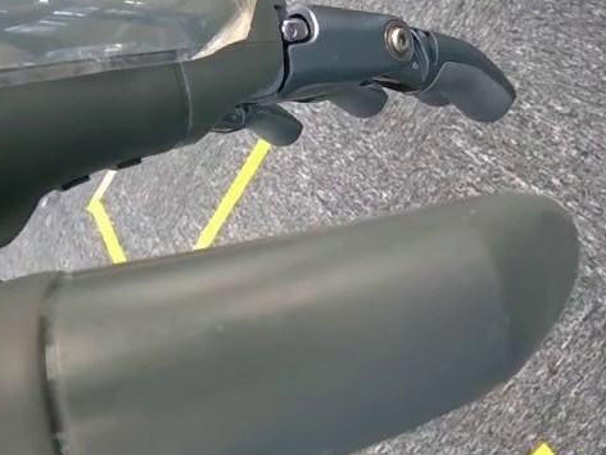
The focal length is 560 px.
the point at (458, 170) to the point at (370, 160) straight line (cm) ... 13.2
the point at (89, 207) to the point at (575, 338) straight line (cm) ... 101.6
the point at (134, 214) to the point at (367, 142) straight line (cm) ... 54.6
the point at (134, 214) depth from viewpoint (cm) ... 107.8
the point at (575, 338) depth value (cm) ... 47.7
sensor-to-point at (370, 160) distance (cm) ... 70.3
